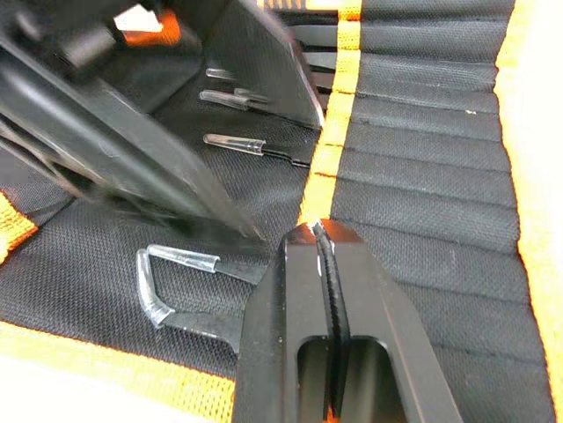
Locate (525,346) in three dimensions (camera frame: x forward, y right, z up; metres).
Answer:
(0.084, 0.060, -0.034)

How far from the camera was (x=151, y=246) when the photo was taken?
106 millimetres

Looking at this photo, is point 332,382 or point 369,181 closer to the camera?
point 332,382

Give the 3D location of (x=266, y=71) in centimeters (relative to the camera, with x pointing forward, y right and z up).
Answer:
(13.3, -0.6, 5.3)

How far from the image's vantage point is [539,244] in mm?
99

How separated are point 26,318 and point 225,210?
62mm

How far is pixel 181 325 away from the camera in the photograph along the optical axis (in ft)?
0.300

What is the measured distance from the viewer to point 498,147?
127 mm

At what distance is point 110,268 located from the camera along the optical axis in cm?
10.5

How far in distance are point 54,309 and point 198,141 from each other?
74mm

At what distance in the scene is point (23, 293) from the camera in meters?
0.097

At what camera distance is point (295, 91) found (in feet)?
0.439

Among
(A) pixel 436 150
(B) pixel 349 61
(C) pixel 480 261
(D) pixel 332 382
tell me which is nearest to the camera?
(D) pixel 332 382

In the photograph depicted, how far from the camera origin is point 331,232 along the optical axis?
0.085 metres

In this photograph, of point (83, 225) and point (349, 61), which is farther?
point (349, 61)

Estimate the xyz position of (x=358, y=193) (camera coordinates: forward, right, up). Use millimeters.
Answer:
(116, 26, 5)

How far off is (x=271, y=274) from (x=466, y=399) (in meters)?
0.053

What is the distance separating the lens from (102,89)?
0.082 meters

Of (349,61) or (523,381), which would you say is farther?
(349,61)

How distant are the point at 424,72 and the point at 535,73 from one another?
47mm

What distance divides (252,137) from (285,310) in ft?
0.288

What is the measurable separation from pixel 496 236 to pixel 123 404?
111 millimetres

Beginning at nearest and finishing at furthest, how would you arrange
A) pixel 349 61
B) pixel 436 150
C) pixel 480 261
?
pixel 480 261 → pixel 436 150 → pixel 349 61
